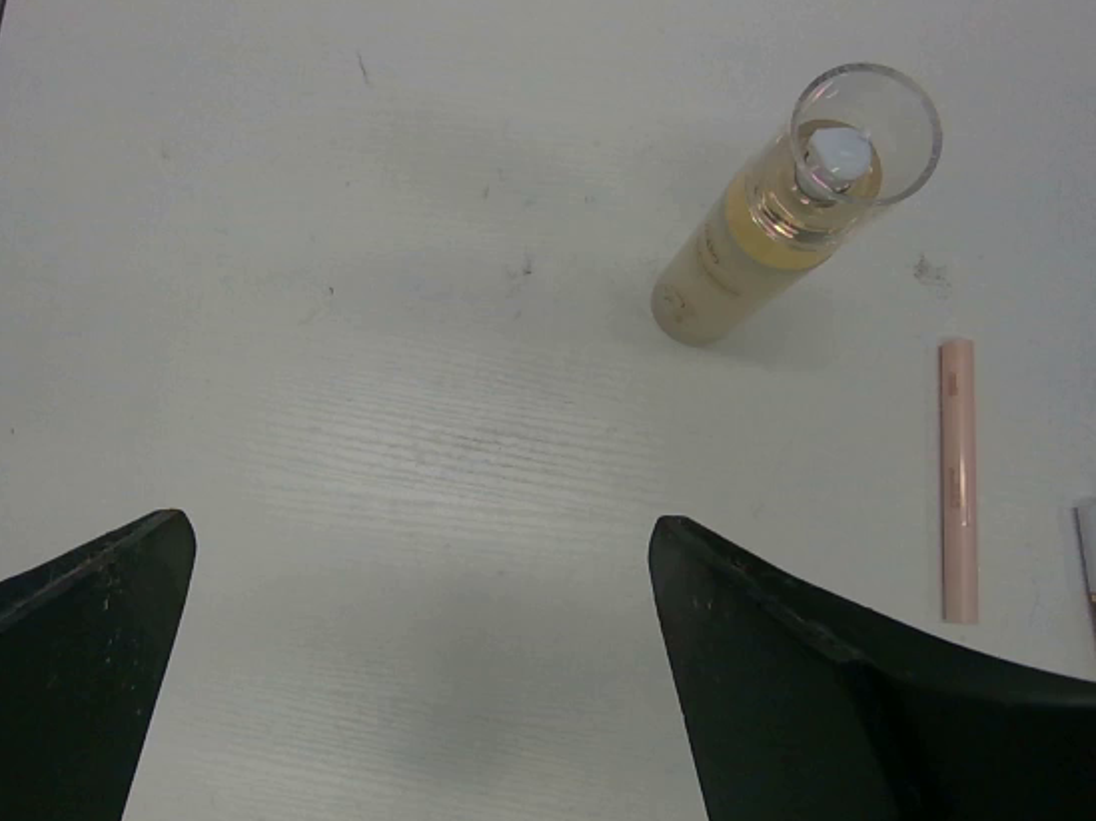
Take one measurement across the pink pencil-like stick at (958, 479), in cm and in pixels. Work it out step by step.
Physical span: about 12.9 cm
Opposite edges: (957, 340), (961, 622)
Apparent span = sqrt((961 - 957)^2 + (622 - 340)^2) = 282 px
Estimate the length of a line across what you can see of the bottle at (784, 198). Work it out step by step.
Physical span: about 3.9 cm
Opposite edges: (754, 158), (828, 256)
Apparent span = sqrt((828 - 754)^2 + (256 - 158)^2) = 123 px
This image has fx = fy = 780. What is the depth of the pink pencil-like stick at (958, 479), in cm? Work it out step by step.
Depth = focal length * physical span / apparent span = 780 * 12.9 / 282 = 35.7 cm
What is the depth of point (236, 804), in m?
0.350
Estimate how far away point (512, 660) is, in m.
0.354
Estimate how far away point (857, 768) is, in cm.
7.5
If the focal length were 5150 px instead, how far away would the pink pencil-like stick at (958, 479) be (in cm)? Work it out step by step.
Depth = focal length * physical span / apparent span = 5150 * 12.9 / 282 = 235.6 cm
